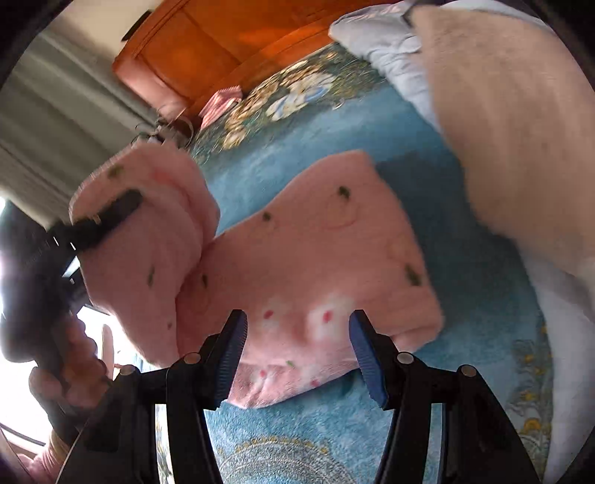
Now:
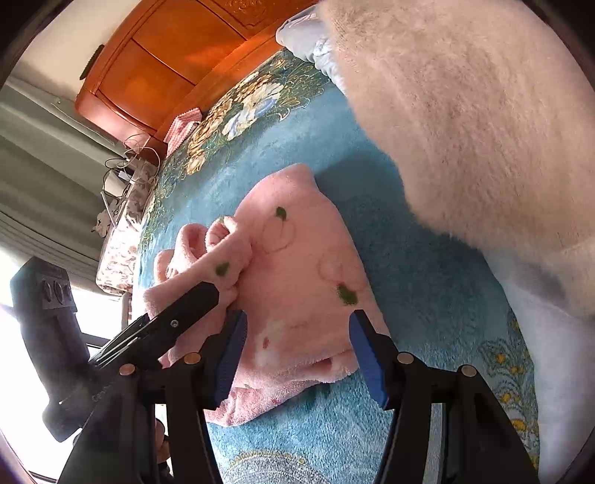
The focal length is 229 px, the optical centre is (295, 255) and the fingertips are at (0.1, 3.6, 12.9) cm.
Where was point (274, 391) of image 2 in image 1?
[317, 371]
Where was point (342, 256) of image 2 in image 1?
[406, 238]
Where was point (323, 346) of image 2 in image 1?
[393, 322]
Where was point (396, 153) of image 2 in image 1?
[471, 155]
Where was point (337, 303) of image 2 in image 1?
[405, 283]
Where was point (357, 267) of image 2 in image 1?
[419, 252]
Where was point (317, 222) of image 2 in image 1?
[381, 204]
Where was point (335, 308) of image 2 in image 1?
[405, 287]
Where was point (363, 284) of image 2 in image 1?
[423, 271]
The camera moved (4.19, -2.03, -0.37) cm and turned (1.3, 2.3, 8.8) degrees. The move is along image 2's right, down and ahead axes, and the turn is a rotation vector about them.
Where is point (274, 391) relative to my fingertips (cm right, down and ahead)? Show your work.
Same point in image 1: (317, 371)
Lens distortion: too large to triangulate
Depth by eye ≈ 16.5 cm
Right of the camera ≈ -1.8 cm
Down from the camera ≈ 11.3 cm
From the fingertips = (right, down, depth) - fingertips = (-1.8, 11.3, 16.5) - (0.1, 3.6, 12.9) = (-1.9, 7.7, 3.6) cm
Between the fingers? no
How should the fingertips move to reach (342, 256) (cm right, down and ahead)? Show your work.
Same point in image 1: (406, 238)
Lens distortion: too large to triangulate
Depth by eye ≈ 16.9 cm
Right of the camera = (x - centre x) × depth / focal length = (342 - 295) × 16.9 / 229 = 3.5 cm
Down from the camera = (y - centre y) × depth / focal length = (256 - 255) × 16.9 / 229 = 0.1 cm
From the fingertips = (right, down, depth) - fingertips = (3.5, 0.1, 16.9) - (0.1, 3.6, 12.9) = (3.4, -3.5, 4.0) cm
Between the fingers? no
